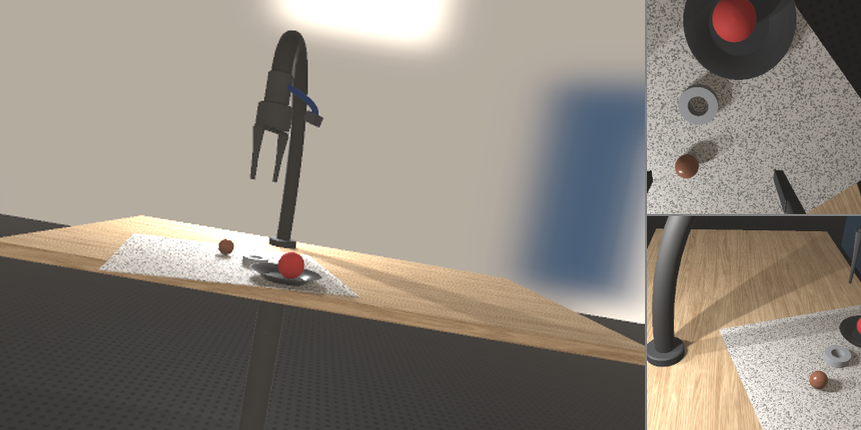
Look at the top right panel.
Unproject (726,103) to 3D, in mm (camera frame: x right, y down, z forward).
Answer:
(-46, -5, 349)

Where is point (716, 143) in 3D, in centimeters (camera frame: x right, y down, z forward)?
(-6.7, 6.3, 37.1)

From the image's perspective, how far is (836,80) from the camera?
356mm

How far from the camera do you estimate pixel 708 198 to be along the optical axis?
0.41m

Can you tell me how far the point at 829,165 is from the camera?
16.07 inches

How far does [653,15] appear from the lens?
0.29m

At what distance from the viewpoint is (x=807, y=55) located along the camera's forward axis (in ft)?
1.11

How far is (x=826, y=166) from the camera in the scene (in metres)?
0.41

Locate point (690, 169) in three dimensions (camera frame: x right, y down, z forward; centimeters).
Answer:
(-10.3, 10.1, 34.0)

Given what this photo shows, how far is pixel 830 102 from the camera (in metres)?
0.37

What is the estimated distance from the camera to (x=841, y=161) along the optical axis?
0.41 m

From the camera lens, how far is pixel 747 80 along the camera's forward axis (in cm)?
34.0
